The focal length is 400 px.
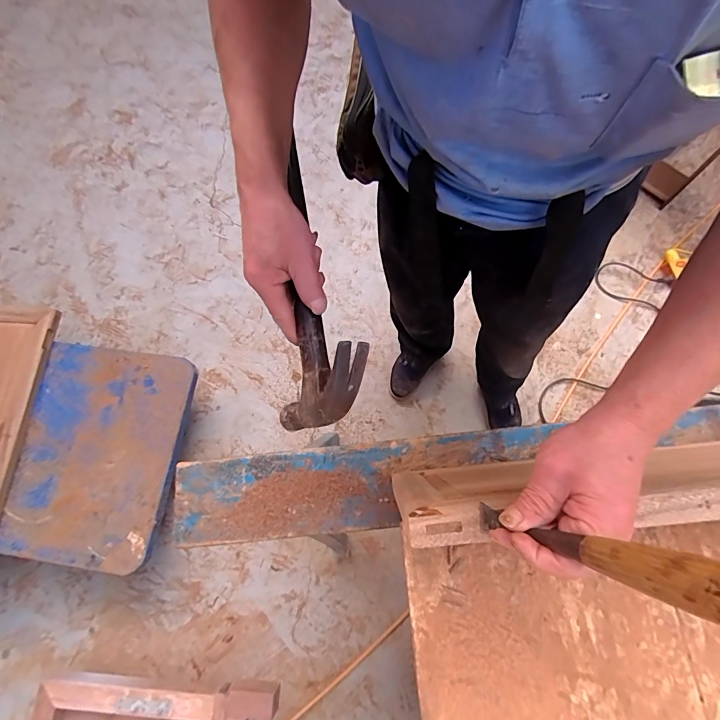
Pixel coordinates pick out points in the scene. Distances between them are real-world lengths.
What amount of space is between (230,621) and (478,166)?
1.21 m

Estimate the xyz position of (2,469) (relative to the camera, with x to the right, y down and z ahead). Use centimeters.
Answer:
(-91.3, 28.0, 101.2)

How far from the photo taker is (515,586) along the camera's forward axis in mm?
418

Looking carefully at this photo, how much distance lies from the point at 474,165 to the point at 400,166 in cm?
10.7

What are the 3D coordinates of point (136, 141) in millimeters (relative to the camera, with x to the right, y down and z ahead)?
(-862, -842, 1528)

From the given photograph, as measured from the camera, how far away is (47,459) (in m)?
1.04

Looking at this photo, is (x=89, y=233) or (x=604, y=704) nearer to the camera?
(x=604, y=704)

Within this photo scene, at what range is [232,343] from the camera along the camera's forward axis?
4.201ft

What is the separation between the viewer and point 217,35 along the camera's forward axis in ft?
1.12

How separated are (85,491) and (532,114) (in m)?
1.22

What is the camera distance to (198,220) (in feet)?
4.68

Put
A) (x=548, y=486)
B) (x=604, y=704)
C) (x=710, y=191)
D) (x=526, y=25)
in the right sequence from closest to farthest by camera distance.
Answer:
(x=526, y=25)
(x=548, y=486)
(x=604, y=704)
(x=710, y=191)

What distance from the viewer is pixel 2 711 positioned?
1.02m

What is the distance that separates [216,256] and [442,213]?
1143 mm

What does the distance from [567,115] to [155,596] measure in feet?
4.42

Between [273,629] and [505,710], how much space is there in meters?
0.85

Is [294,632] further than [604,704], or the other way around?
[294,632]

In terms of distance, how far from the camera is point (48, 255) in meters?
1.41

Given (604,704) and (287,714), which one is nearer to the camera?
(604,704)

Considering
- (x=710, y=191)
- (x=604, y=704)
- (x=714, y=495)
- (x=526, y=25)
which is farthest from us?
(x=710, y=191)

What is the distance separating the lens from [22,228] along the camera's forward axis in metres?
1.43

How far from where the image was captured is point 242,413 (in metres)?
1.23

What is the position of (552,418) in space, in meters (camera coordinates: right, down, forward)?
(0.572, 0.173, 1.180)
